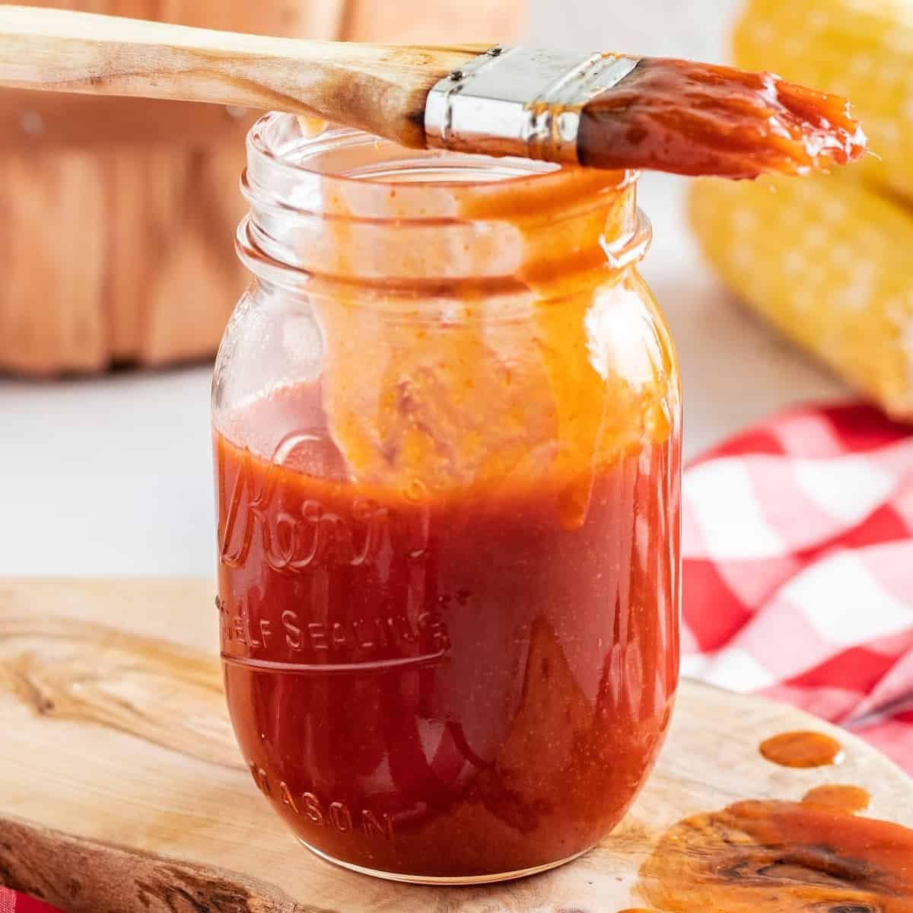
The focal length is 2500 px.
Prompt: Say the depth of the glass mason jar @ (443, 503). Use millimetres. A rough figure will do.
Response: 417 mm

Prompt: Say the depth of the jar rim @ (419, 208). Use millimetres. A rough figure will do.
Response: 408 mm

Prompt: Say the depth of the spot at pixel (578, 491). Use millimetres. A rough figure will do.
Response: 423 mm

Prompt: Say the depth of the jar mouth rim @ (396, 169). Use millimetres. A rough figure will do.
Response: 453 mm

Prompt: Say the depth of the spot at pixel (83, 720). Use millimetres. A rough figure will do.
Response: 510 mm

